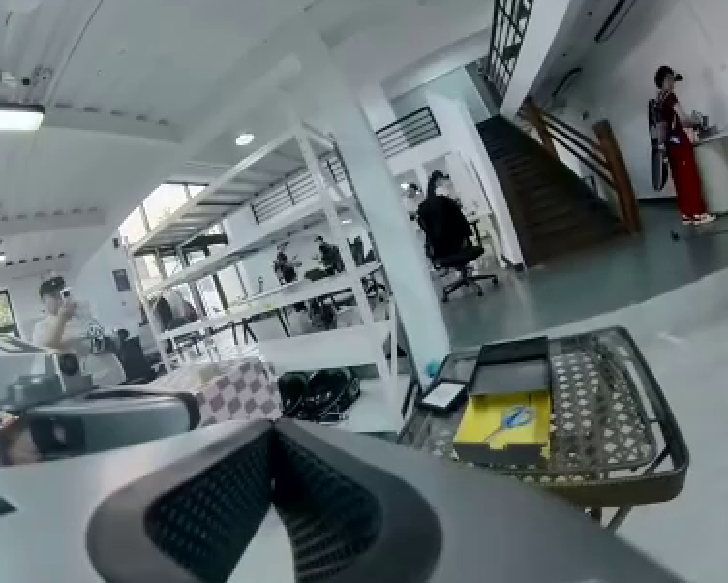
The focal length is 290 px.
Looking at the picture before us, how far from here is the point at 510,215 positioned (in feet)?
10.950

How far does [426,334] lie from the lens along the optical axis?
192.5 cm

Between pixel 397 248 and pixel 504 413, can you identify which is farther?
pixel 397 248

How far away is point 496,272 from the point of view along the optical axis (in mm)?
3717

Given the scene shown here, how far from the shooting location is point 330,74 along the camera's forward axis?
1.673m

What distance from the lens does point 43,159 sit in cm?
141.5

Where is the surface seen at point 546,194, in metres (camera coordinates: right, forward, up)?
(2.636, 3.935, 1.306)

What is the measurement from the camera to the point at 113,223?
2.903 meters

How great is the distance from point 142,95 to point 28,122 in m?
0.967

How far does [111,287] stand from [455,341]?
5890 mm

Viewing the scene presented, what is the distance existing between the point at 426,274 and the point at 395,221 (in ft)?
1.297

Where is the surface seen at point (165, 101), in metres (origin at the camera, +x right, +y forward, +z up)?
(-1.557, 1.779, 1.615)

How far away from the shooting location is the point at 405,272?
187.0 centimetres

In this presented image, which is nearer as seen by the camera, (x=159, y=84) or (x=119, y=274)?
(x=159, y=84)

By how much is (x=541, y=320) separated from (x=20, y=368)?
239.7 centimetres

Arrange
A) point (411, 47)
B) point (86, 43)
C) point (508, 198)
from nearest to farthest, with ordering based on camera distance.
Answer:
point (86, 43), point (508, 198), point (411, 47)

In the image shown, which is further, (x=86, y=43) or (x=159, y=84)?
(x=159, y=84)

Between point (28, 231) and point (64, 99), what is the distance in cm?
210.6

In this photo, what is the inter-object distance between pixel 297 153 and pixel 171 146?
1534mm

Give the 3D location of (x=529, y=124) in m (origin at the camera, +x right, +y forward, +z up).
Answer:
(3.301, 5.061, 3.051)

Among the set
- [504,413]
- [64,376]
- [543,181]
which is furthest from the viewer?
[543,181]

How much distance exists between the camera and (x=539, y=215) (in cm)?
377.4

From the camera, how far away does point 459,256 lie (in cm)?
315.8
